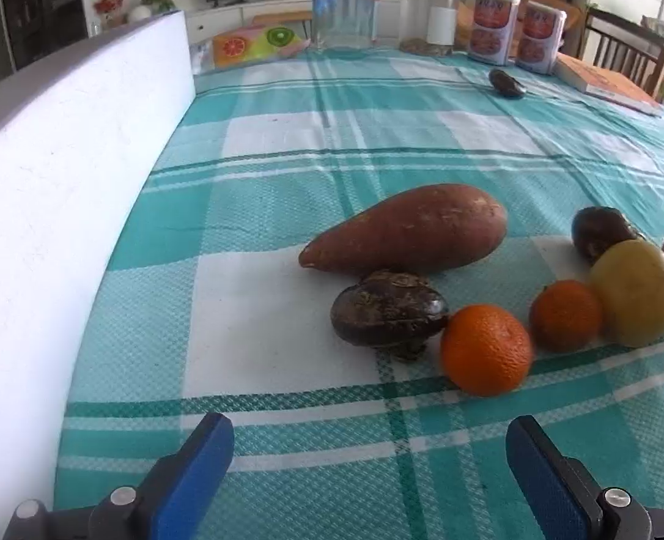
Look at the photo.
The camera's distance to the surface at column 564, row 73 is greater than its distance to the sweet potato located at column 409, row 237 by 319mm.
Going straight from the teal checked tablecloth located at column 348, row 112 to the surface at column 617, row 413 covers 291mm.
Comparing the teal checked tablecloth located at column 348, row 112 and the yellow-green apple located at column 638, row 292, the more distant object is the teal checked tablecloth.
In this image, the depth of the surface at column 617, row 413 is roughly 116mm.
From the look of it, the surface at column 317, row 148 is 257mm from the camera.
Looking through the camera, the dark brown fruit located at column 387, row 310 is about 124mm away.
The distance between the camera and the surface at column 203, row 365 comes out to 140mm.
